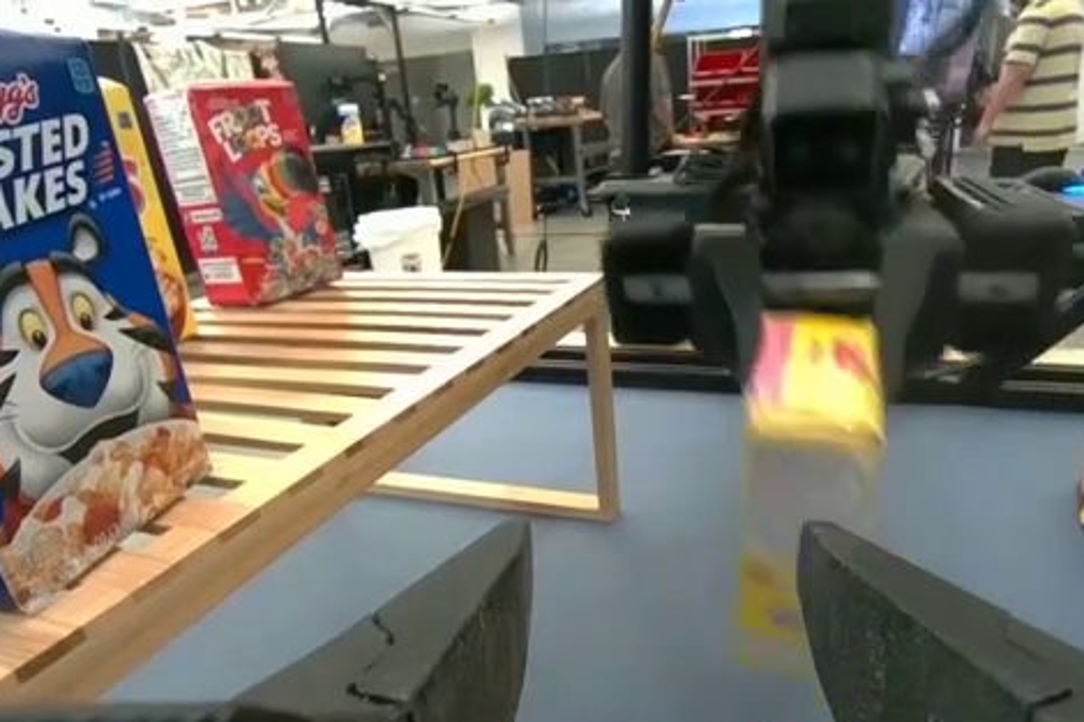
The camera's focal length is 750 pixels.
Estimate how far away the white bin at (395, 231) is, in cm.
383.3
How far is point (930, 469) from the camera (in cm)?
55.0
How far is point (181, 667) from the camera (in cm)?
40.5
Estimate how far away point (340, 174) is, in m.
4.41
